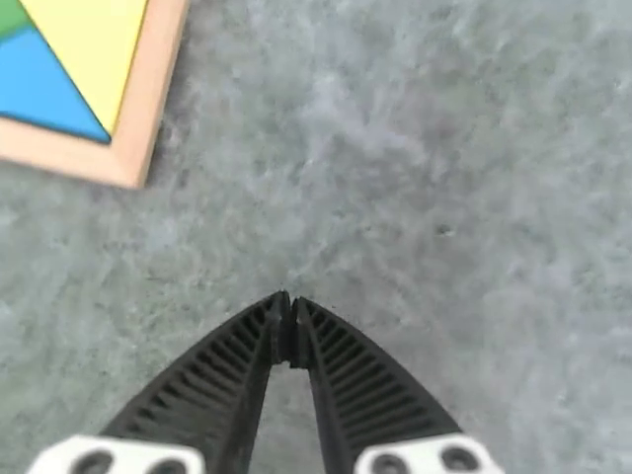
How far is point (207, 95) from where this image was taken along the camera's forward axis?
140 mm

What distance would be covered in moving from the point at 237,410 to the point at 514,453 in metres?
0.118

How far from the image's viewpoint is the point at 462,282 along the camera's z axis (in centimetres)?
15.5

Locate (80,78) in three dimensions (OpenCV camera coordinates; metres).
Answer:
(-0.067, -0.044, 0.123)

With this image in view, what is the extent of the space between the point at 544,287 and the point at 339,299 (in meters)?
0.077

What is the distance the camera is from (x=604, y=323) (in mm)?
167

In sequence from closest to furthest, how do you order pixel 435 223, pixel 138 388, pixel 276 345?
pixel 276 345, pixel 138 388, pixel 435 223

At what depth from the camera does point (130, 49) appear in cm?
12.6

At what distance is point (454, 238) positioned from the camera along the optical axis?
0.155 m

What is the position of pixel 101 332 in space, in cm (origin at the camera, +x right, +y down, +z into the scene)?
(-6.5, 2.8, 13.0)

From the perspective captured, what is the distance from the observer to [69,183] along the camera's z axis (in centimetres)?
13.0

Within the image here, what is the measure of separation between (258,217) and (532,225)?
0.324ft

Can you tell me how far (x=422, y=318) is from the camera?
0.498 ft

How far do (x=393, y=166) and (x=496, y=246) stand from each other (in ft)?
0.154

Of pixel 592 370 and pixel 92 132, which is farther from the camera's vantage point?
pixel 592 370

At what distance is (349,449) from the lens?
78mm

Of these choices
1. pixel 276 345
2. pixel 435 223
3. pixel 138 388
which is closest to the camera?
pixel 276 345

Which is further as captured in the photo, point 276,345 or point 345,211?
point 345,211

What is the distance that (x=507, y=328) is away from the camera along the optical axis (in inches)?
6.23

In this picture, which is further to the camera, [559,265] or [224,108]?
[559,265]

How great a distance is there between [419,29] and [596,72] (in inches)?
2.88

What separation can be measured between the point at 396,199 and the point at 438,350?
0.053 metres

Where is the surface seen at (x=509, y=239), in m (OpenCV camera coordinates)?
(0.066, 0.001, 0.160)
